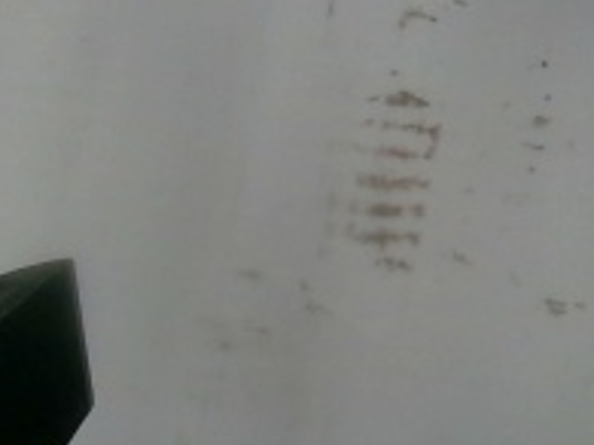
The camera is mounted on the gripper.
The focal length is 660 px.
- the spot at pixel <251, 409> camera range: 10.9 inches
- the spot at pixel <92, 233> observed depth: 11.1 inches
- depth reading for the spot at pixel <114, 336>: 11.1 inches
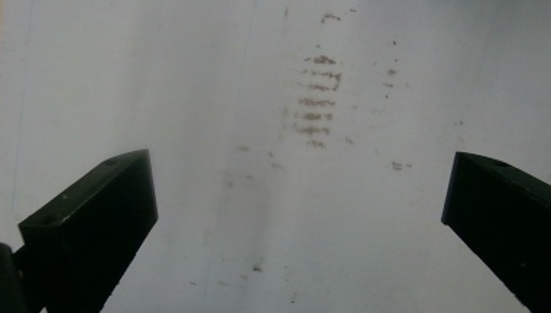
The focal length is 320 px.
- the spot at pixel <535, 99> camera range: 9.9 inches
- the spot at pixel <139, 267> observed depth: 10.7 inches
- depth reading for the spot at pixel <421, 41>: 9.7 inches
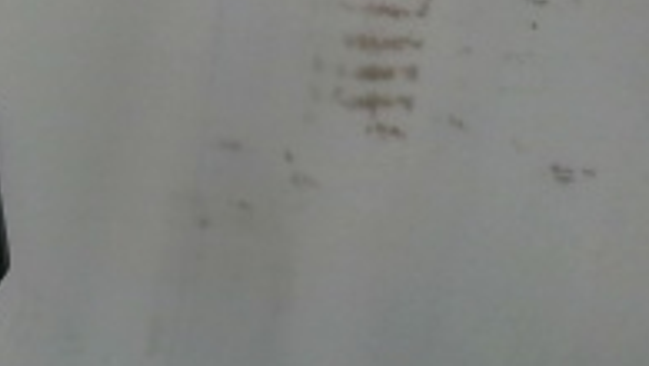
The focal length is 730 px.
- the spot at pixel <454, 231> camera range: 11.1 inches
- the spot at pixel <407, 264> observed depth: 11.2 inches
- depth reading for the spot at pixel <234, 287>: 11.2 inches
